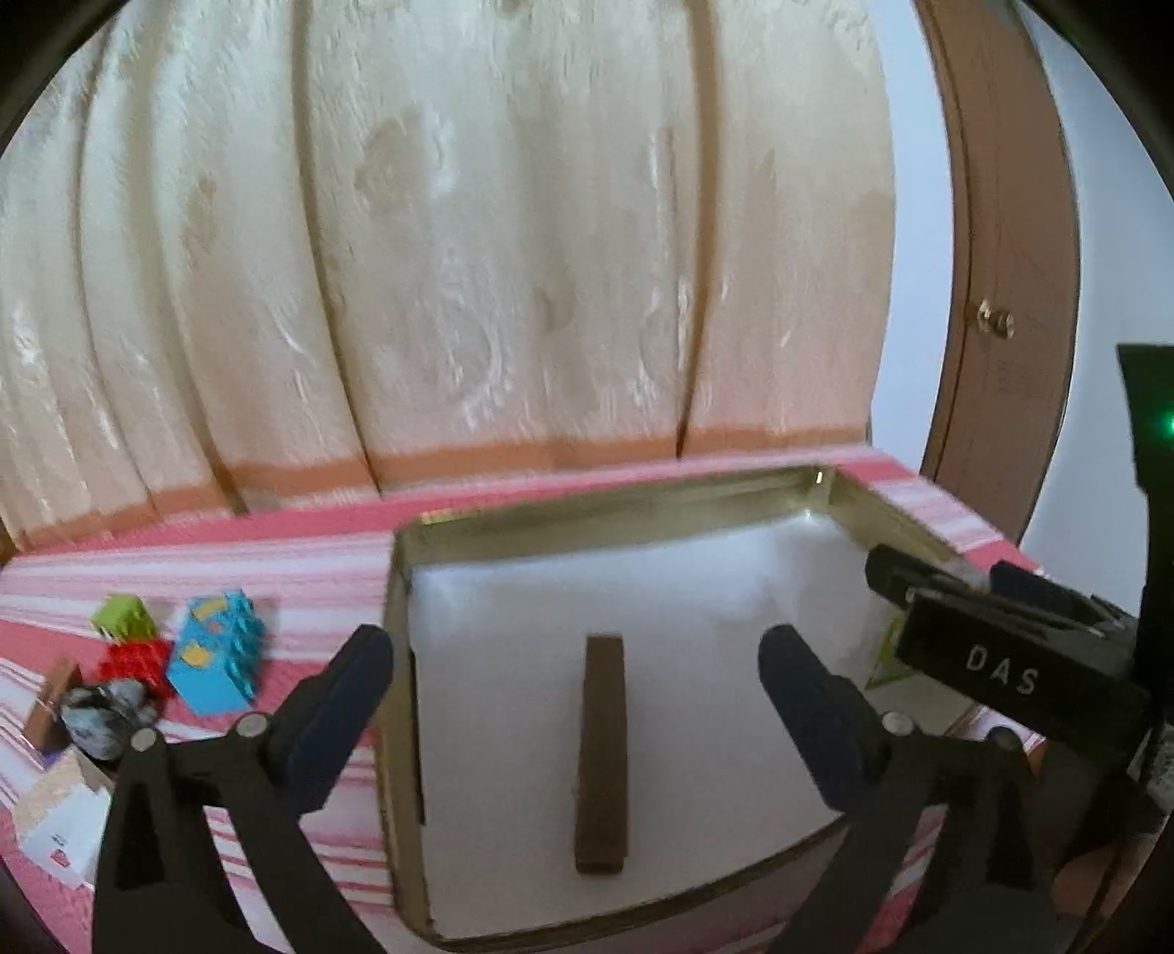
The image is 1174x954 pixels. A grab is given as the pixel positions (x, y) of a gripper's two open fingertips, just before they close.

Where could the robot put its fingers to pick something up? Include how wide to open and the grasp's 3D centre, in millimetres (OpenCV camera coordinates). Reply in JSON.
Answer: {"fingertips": [[553, 753], [652, 753]], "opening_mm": 38, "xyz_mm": [11, 96, 152]}

